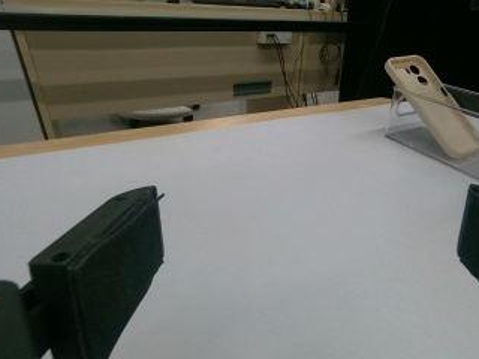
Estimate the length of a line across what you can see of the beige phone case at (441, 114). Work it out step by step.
Physical span ≈ 16.8 cm
Endpoints: (399, 57), (469, 152)
Apparent span = √((469 − 399)² + (152 − 57)²) = 118 px
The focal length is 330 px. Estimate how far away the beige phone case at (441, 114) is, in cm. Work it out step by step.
Distance from the camera = focal length × physical span ÷ apparent span = 330 × 16.8 ÷ 118 = 47.0 cm
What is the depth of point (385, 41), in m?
1.422
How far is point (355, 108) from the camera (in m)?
0.630
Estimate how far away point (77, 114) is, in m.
1.310
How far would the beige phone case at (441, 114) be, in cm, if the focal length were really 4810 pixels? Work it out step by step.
Distance from the camera = focal length × physical span ÷ apparent span = 4810 × 16.8 ÷ 118 = 684.8 cm
